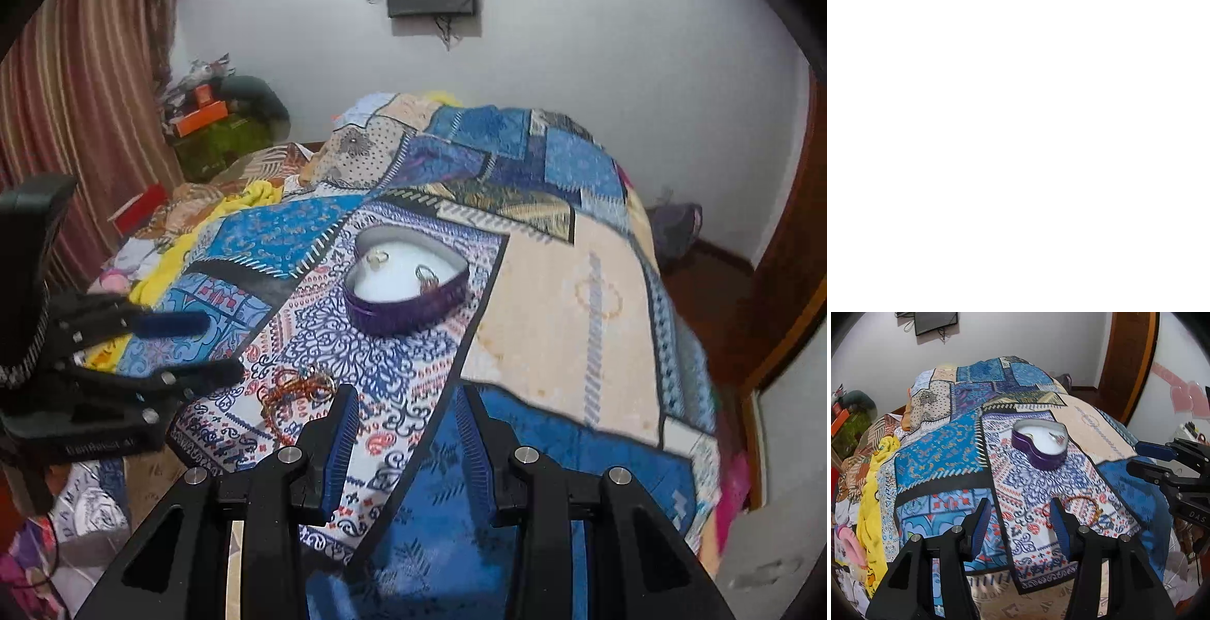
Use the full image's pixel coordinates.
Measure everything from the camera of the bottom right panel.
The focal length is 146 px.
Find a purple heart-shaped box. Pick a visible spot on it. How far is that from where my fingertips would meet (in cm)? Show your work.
Where the fingertips would meet: pixel (1020, 502), depth ≈ 13.1 cm
Purple heart-shaped box: pixel (1039, 452), depth ≈ 20.4 cm
Forward = object depth − fingertip depth = 20.4 − 13.1 = 7.3 cm
Right of the fingertips ≈ 2.7 cm
Down from the fingertips ≈ -5.2 cm
Straight-line distance = √(forward² + right² + down²) = √(7.3² + 2.7² + (-5.2)²) = 9.4 cm
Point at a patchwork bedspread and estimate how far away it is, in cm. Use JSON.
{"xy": [944, 447], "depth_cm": 26.2}
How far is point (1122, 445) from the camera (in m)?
0.29
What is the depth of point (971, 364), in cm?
114.3
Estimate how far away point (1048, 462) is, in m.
0.21
